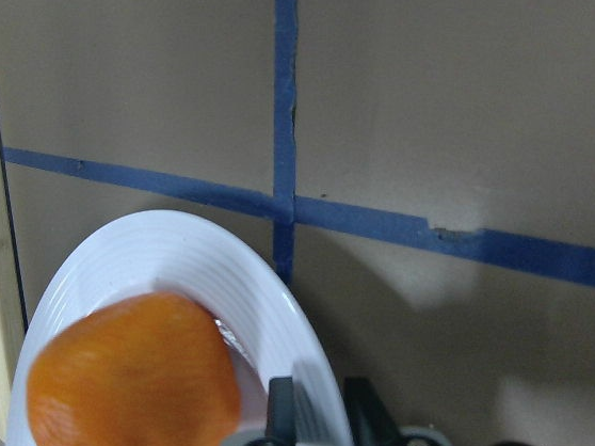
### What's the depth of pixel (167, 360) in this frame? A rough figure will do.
17 centimeters

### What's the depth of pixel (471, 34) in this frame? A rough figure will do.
13 centimeters

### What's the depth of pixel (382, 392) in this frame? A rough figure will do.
17 centimeters

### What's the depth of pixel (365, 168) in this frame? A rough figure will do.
15 centimeters

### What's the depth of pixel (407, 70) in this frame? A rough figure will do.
14 centimeters

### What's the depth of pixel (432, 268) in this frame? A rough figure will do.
15 centimeters

